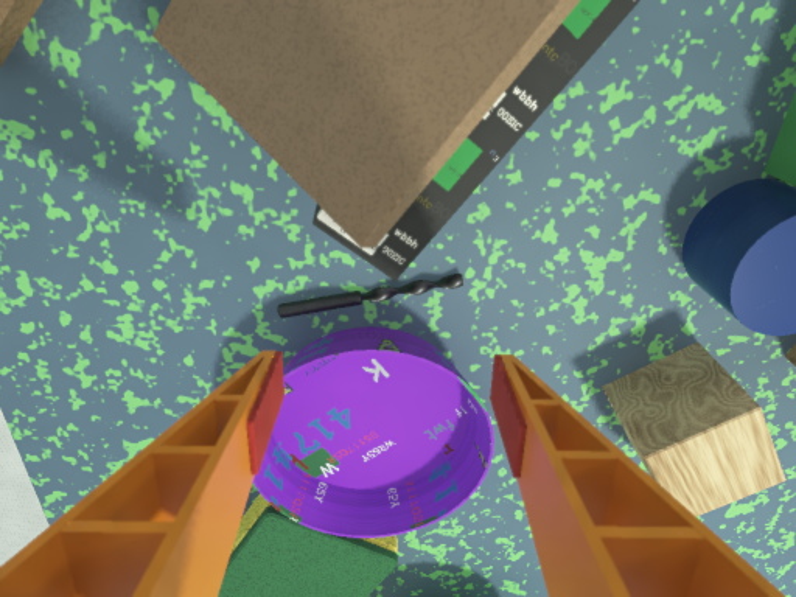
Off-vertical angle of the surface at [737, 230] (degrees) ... 0
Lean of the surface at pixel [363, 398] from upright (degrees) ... 90
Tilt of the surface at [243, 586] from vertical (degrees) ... 90
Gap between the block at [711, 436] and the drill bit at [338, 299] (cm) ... 8.3
